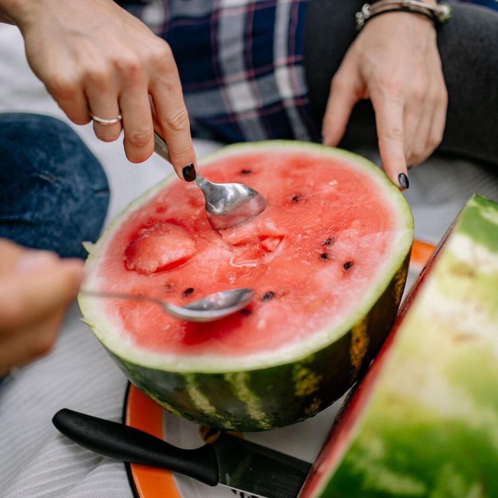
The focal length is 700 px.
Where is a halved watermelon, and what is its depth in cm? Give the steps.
Pixel: (269, 254)
Endpoints: (111, 354), (408, 212)
Size in the image = sqrt((408 - 111)^2 + (354 - 212)^2) = 329 px
Actual size: about 21.1 cm
Distance = focal length * actual size / size in the image = 700 * 21.1 / 329 = 44.9 cm
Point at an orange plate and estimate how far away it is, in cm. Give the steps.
Pixel: (154, 419)
Endpoints: (127, 466), (424, 242)
Size in the image = sqrt((424 - 127)^2 + (466 - 242)^2) = 372 px
Actual size: about 25.9 cm
Distance = focal length * actual size / size in the image = 700 * 25.9 / 372 = 48.7 cm
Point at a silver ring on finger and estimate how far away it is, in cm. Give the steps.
Pixel: (105, 120)
Endpoints: (91, 118), (120, 120)
Size in the image = sqrt((120 - 91)^2 + (120 - 118)^2) = 29 px
Actual size: about 1.8 cm
Distance = focal length * actual size / size in the image = 700 * 1.8 / 29 = 43.4 cm
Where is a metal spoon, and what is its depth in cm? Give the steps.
Pixel: (193, 309)
Endpoints: (79, 291), (245, 306)
Size in the image = sqrt((245 - 79)^2 + (306 - 291)^2) = 167 px
Actual size: about 9.8 cm
Distance = focal length * actual size / size in the image = 700 * 9.8 / 167 = 41.1 cm
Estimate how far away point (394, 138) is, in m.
0.539
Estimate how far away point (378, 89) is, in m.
0.567
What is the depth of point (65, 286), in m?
0.343
